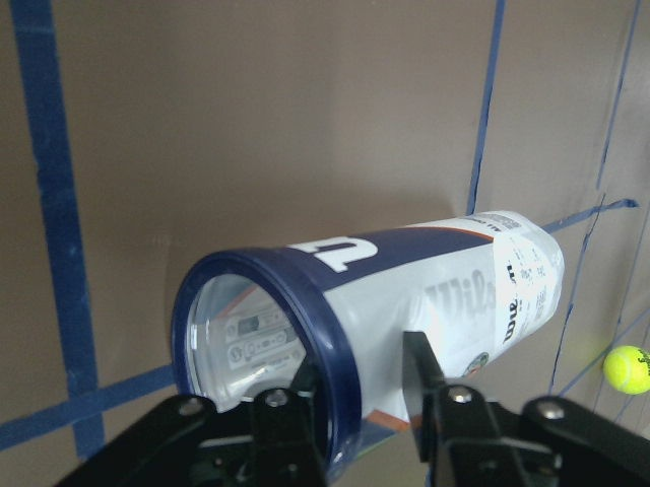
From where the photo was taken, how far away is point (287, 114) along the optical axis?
0.631ft

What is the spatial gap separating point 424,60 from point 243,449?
8.13 inches

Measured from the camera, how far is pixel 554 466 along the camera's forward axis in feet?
0.33

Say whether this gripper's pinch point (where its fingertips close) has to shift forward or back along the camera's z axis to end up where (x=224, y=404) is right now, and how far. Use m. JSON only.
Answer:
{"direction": "forward", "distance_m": 0.020}

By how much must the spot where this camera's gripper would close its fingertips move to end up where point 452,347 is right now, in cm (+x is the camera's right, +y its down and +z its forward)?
(3.3, 0.1, 1.9)

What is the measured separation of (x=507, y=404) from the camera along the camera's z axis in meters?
0.47

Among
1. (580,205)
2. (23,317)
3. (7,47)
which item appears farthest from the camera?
(580,205)

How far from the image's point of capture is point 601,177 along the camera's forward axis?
47.9 centimetres

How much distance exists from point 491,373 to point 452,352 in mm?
266

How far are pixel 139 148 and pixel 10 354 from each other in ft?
0.25

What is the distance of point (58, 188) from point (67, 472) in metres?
0.10

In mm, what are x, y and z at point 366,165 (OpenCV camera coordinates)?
(16, -37, 233)

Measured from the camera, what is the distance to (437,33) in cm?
24.3

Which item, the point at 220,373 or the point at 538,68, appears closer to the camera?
the point at 220,373

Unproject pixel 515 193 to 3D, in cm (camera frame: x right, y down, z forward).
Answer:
(13.5, -3.6, 35.4)

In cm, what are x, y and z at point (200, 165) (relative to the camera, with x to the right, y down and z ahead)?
(-4.8, -2.7, 17.2)

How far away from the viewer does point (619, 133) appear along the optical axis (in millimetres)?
477

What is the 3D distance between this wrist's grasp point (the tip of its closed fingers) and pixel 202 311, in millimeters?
61

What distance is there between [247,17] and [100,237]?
0.301 ft

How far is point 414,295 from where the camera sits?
0.17 metres

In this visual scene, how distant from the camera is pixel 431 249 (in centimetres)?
18.9

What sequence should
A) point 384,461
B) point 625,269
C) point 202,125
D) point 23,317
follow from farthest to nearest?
1. point 625,269
2. point 384,461
3. point 202,125
4. point 23,317

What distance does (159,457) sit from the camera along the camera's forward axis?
0.300 ft

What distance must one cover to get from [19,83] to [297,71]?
0.10 meters

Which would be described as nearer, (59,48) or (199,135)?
(59,48)

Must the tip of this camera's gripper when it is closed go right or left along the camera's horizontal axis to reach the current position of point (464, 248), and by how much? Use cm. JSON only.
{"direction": "right", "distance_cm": 4.4}

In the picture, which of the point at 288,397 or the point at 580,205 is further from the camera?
the point at 580,205
